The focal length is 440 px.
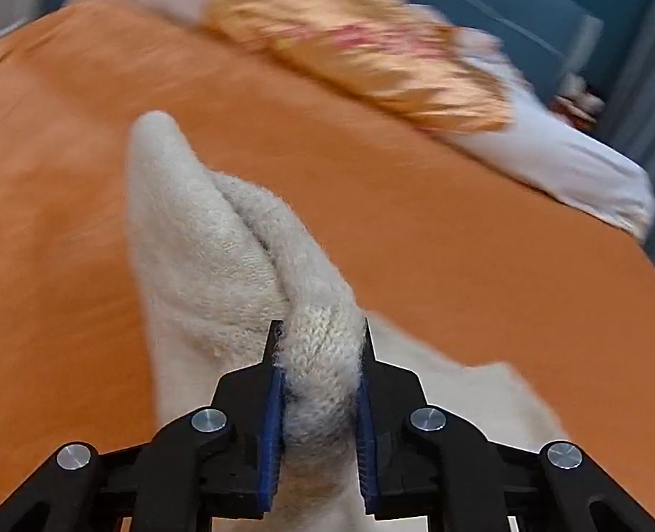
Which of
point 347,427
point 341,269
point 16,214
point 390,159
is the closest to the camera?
point 347,427

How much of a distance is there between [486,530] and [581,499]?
1.8 centimetres

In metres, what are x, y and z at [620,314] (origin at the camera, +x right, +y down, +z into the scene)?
(0.600, 0.112, 0.768)

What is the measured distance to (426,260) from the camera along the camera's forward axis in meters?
0.597

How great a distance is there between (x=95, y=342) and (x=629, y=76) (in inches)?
99.76

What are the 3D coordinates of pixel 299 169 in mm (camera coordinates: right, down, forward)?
(-40, -140, 632)

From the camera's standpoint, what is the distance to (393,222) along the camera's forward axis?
0.629 metres

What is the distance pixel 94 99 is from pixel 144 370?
1.408 ft

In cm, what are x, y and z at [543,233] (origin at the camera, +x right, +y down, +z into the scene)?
(46.0, -6.1, 86.9)

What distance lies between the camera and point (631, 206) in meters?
1.189

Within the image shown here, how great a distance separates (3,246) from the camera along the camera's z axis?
320 mm

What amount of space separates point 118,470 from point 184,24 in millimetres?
1054

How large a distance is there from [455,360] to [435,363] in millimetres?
41

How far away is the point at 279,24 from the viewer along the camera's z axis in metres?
0.871

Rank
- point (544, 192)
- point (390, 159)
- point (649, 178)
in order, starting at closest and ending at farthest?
point (390, 159), point (544, 192), point (649, 178)

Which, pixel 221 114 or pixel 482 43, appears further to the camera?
pixel 482 43

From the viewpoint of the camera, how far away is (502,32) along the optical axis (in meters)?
1.655

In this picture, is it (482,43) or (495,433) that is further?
(482,43)

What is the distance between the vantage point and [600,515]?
5.5 centimetres

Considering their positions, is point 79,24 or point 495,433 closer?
point 495,433

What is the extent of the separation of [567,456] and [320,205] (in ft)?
1.743

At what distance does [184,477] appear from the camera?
64mm

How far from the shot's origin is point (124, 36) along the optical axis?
0.728 meters
